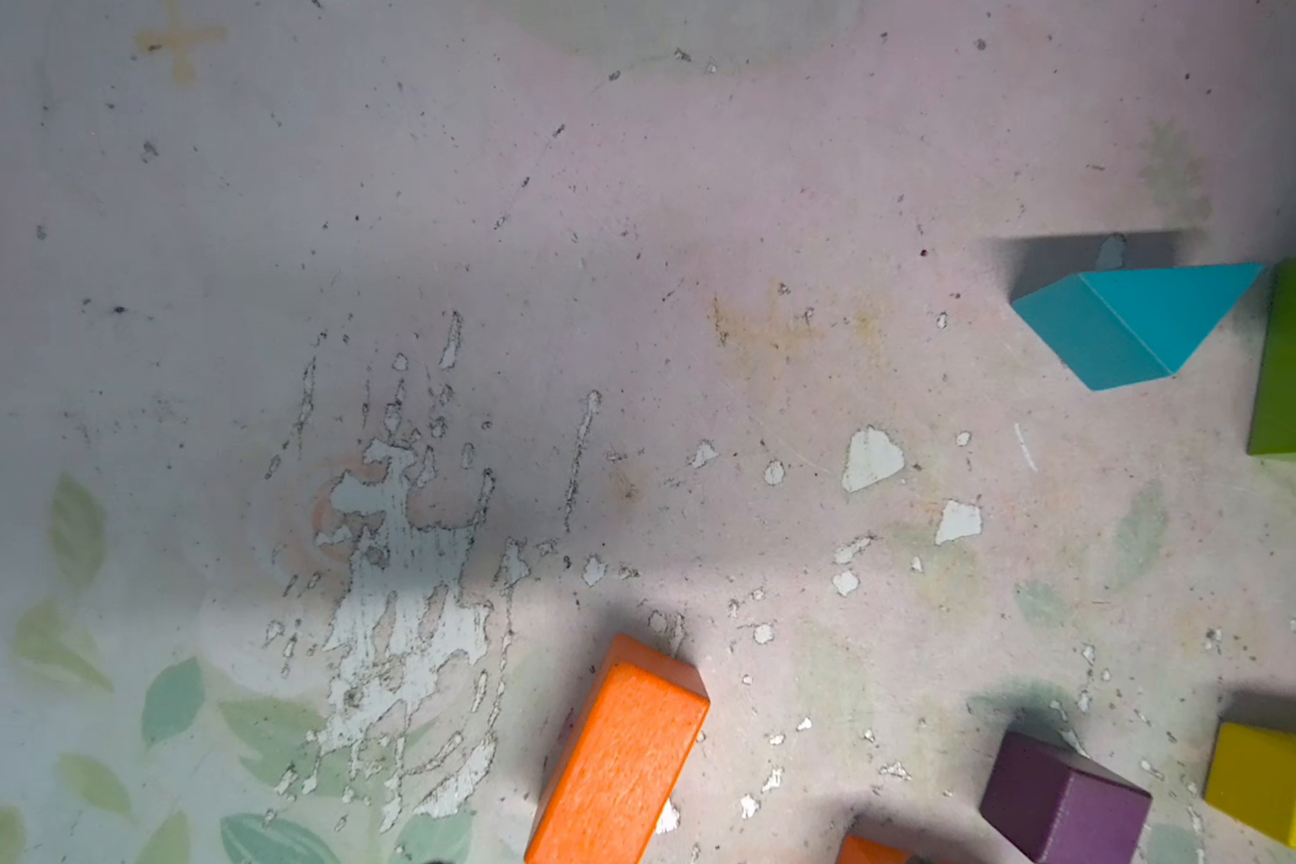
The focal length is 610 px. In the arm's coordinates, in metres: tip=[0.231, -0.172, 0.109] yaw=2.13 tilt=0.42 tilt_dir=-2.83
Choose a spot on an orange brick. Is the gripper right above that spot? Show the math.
Orange brick: pixel (620, 769)
Going straight down, the gripper lands at: (653, 693)
Error right in the image ≈ -0.009 m
Error up in the image ≈ -0.019 m
Image right, in the arm's axes = (cos(yaw), sin(yaw)) = (cos(2.13), sin(2.13)) = (-0.531, 0.848)
Image up, in the arm's axes = (-sin(yaw), cos(yaw)) = (-0.848, -0.531)
Move = error right × image right + error up × image up = -0.009 × (-0.531, 0.848) + (-0.019) × (-0.848, -0.531) = (0.021, 0.002) m
New position = tip + move = (0.231, -0.172) + (0.021, 0.002) = (0.252, -0.170) m
Distance to move = √(0.021² + 0.002²) = 0.021 m
Lined up (within 0.02 m)? 0.021 ≥ 0.02, so no
